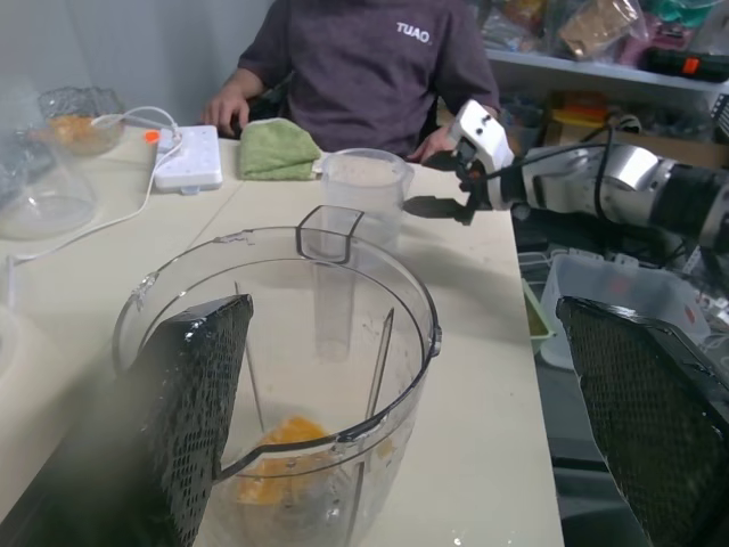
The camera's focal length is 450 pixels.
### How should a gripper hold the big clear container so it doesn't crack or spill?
Grip the rim gently, keep it upright

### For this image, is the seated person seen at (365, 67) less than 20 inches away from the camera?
no

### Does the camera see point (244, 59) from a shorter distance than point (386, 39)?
no

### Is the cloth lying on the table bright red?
No, it's green

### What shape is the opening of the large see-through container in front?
It is round, with a small squared-off section sticking out at the rim.

